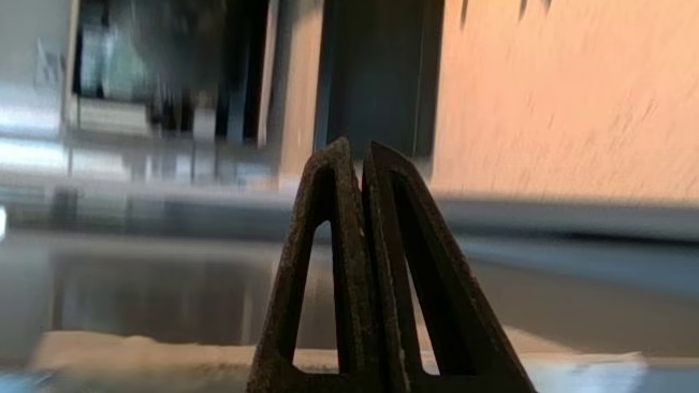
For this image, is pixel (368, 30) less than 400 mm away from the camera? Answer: No
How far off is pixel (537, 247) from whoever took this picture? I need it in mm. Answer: The camera sees pixel (537, 247) at a depth of 884 mm.
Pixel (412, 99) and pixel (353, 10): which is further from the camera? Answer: Of pixel (412, 99) and pixel (353, 10), the camera is farther from pixel (353, 10).
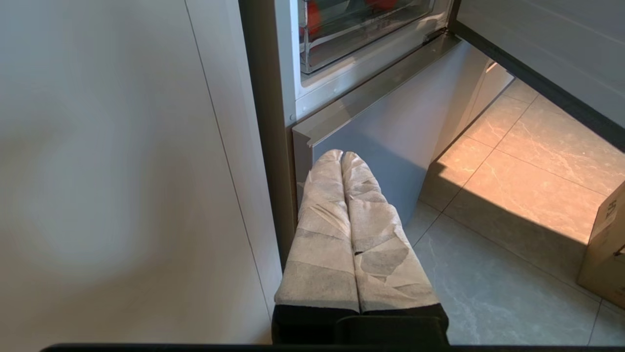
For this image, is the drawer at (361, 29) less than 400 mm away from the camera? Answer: No
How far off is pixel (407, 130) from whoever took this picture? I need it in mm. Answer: The camera sees pixel (407, 130) at a depth of 797 mm.
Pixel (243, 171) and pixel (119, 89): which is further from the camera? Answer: Of pixel (243, 171) and pixel (119, 89), the camera is farther from pixel (243, 171).
